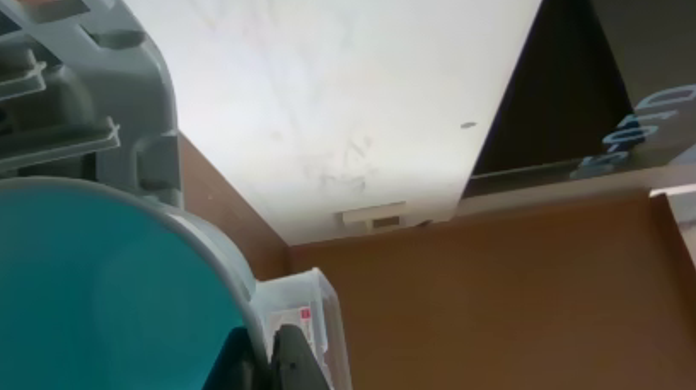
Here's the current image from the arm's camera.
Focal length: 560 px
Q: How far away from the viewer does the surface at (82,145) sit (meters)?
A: 0.208
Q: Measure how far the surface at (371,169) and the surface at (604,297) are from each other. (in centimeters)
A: 64.2
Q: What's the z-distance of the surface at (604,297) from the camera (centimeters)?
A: 119.6
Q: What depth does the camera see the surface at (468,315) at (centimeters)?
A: 119.8
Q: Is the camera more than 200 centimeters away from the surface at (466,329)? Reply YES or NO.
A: NO
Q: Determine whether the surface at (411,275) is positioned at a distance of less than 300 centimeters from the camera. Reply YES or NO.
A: YES
